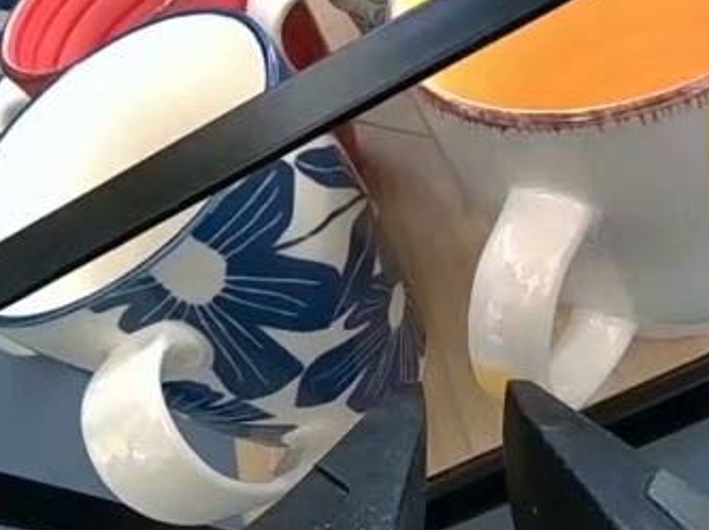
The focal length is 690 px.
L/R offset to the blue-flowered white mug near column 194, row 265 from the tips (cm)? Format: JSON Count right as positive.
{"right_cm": -5.4}
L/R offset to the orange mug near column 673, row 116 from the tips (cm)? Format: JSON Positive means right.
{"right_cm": 3.7}
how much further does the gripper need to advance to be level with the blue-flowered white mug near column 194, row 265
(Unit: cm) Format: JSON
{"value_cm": 3.3}
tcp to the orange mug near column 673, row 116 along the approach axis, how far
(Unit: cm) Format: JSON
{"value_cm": 3.6}
